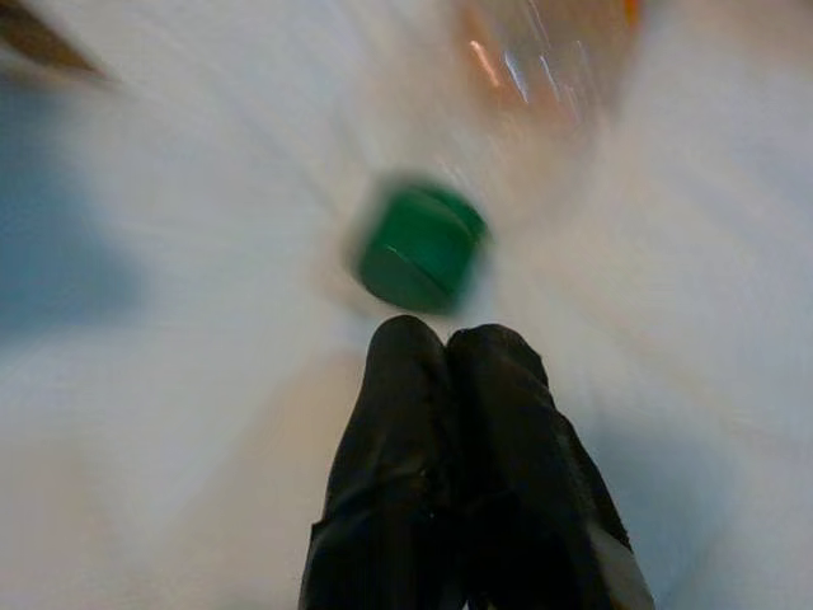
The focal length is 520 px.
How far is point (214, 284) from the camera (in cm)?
13.4
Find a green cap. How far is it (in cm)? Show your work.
Position in the image: (421, 249)
Edge pixels: (372, 224), (471, 271)
Span in pixels = sqrt((471 - 372)**2 + (271 - 224)**2) = 110 px
Physical span ~ 2.6 cm
Depth = focal length * physical span / span in pixels = 520 * 2.6 / 110 = 12.3 cm
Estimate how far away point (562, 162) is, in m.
0.15
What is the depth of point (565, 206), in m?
0.14
